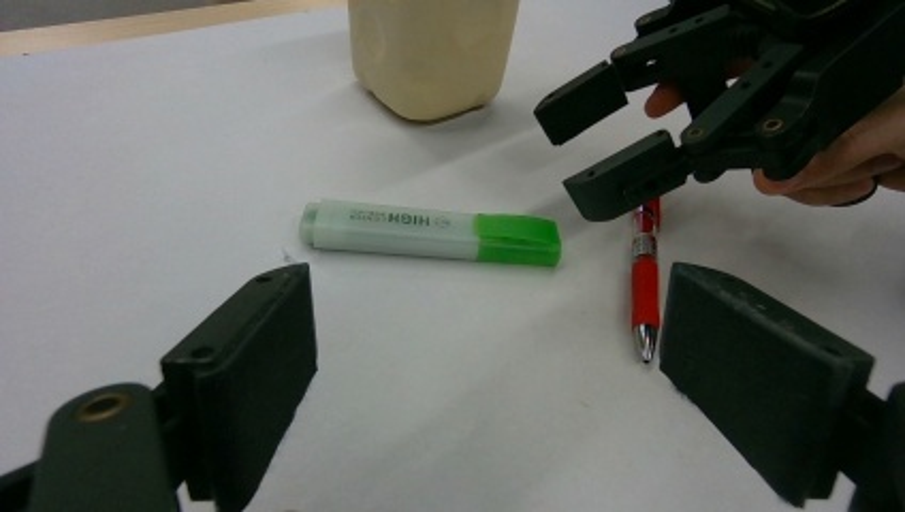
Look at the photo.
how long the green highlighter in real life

5 inches

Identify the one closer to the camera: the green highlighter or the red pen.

the green highlighter

